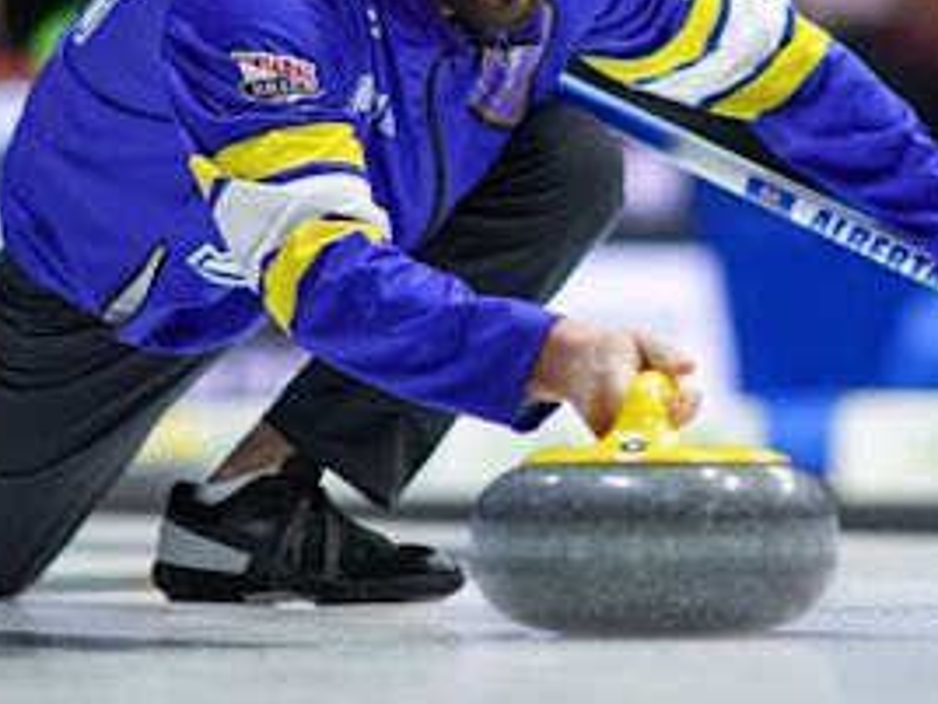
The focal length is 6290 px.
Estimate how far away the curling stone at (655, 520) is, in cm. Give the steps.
Endpoints: (470, 513), (837, 513)
Actual size ≈ 38.4 cm
Size in the image = 837 − 470 = 367 px
Distance = focal length × actual size / size in the image = 6290 × 38.4 / 367 = 658.1 cm
